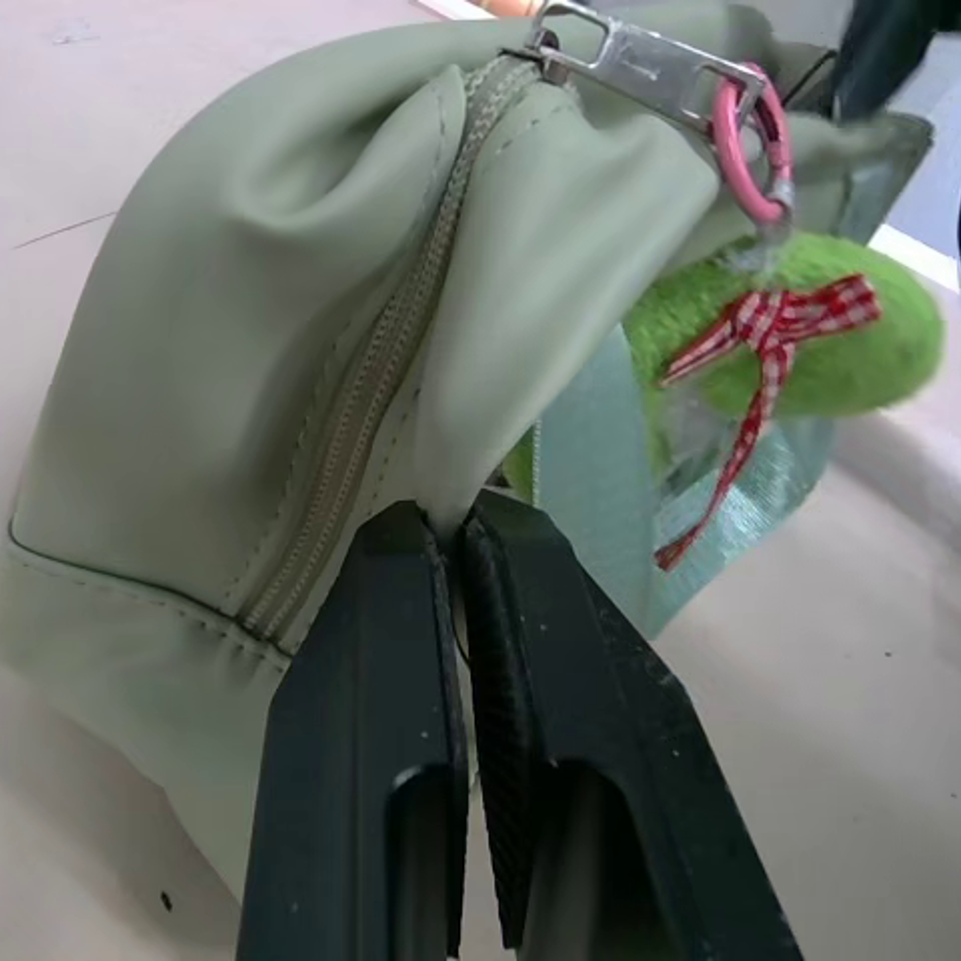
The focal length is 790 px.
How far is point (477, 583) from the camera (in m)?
0.078
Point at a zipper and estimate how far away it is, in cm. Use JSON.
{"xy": [379, 369], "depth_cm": 10.2}
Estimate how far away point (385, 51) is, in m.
0.104
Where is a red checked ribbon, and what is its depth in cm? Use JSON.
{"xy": [769, 321], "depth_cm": 14.2}
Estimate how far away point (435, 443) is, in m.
0.091
